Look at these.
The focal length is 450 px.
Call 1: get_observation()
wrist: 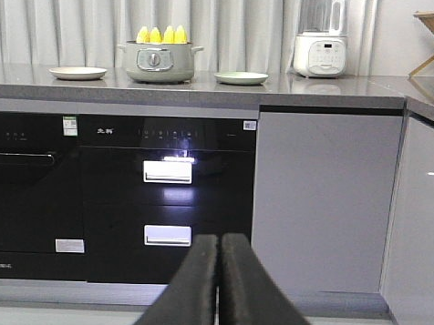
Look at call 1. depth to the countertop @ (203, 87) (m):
1.50
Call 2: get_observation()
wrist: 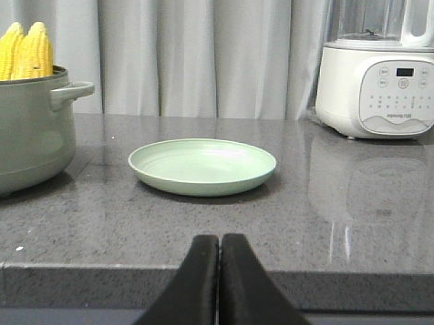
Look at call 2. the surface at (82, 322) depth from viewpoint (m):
0.41
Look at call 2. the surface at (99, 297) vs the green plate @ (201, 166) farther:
green plate @ (201, 166)
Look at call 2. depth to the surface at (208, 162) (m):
0.65
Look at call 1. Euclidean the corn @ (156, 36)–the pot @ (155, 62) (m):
0.21
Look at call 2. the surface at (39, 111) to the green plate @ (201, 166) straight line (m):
0.23
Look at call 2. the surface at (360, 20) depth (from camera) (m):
0.89
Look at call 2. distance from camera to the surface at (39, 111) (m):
0.51
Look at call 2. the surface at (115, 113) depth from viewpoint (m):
1.01
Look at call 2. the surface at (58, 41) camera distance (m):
0.95
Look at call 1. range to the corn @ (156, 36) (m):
1.65
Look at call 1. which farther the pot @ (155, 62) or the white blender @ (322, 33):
white blender
